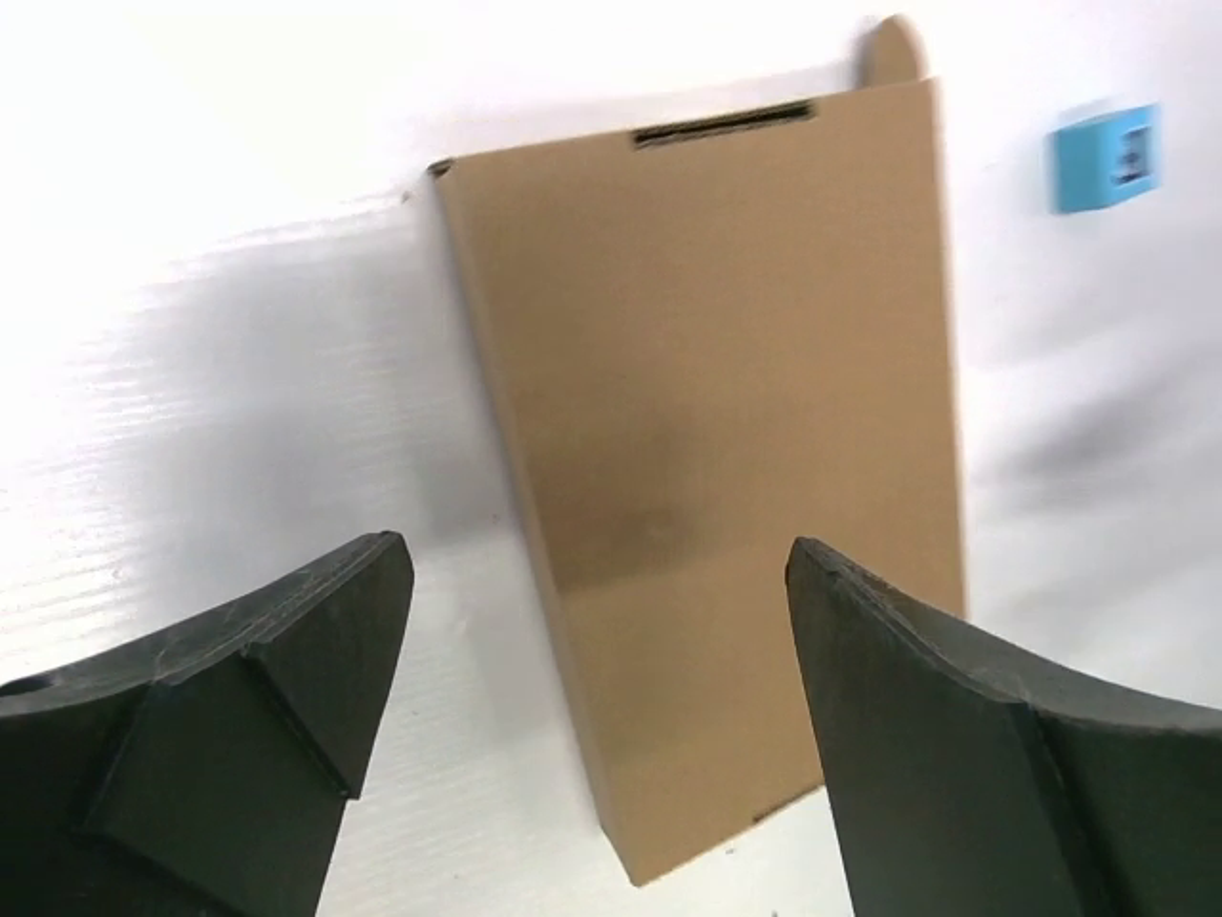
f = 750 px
1. Please report the distance between the lens and the small blue cube.
25.8 cm
2. Determine the physical width of the small blue cube.
3.7 cm
